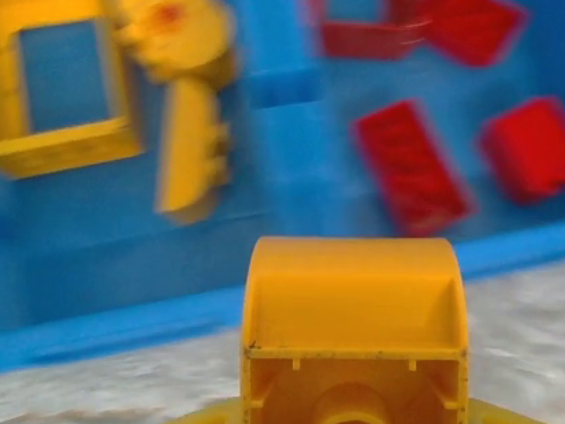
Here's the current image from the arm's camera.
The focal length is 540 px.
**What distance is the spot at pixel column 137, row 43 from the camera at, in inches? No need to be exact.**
10 inches

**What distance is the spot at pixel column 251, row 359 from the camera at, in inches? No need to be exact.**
3 inches

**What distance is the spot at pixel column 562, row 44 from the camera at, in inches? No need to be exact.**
10 inches

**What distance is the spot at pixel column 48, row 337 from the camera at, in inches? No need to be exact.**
8 inches

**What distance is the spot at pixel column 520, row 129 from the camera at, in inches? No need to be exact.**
10 inches

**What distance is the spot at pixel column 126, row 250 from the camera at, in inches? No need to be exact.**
11 inches

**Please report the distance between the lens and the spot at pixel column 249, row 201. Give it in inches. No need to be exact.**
11 inches

